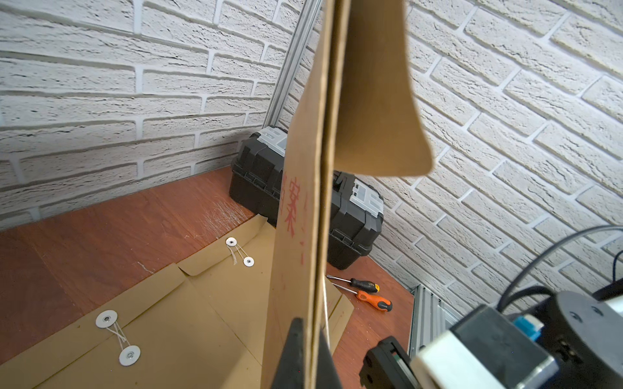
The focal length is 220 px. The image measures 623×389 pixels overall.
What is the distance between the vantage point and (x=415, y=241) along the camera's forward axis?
0.71m

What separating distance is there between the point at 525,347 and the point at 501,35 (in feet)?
2.02

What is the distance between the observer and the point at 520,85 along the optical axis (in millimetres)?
474

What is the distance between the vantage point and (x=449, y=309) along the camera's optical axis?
734 mm

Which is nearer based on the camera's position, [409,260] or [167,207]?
[167,207]

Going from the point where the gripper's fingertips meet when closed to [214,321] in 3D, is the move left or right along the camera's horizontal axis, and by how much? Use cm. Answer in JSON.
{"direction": "left", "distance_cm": 16.3}

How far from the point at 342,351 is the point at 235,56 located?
67.3 cm

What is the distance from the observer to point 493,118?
1.687 feet

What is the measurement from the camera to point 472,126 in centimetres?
53.7

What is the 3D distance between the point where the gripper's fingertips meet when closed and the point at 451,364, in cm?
7.3

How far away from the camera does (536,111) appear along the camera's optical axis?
476 millimetres

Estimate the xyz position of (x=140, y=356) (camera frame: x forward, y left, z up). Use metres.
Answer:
(0.317, 0.242, -0.212)

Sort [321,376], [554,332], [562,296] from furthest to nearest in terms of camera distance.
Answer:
[562,296], [554,332], [321,376]

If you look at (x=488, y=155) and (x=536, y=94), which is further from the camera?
(x=488, y=155)

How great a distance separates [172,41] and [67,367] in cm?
49.4

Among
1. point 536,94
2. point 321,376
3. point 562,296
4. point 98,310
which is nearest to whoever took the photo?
point 321,376

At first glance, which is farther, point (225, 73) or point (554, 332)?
point (225, 73)

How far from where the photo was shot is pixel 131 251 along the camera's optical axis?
0.41 meters

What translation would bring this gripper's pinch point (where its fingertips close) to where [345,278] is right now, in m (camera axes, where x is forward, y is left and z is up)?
(0.514, -0.107, -0.154)

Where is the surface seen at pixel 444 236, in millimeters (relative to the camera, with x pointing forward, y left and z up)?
(661, -417, -102)

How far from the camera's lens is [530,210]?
0.54 m

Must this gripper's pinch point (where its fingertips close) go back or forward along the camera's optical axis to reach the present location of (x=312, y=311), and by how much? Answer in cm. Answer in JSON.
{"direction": "back", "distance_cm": 1.7}

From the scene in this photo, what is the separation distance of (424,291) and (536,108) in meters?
0.55

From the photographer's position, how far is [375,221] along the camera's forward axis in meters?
0.55

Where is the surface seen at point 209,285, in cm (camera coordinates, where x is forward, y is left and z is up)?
(42.7, 19.0, -15.4)

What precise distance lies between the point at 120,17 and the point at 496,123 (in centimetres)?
75.3

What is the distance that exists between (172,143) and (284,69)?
0.39 meters
